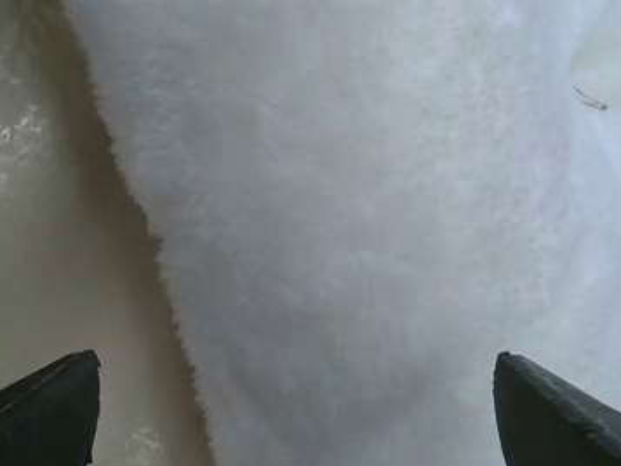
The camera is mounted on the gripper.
pixel (235,294) camera depth - 185 mm
camera range to pixel (124,14) - 166 mm
direct distance pixel (331,84)–pixel (371,126) - 14 mm
lens-to-pixel (359,204) distance - 175 mm
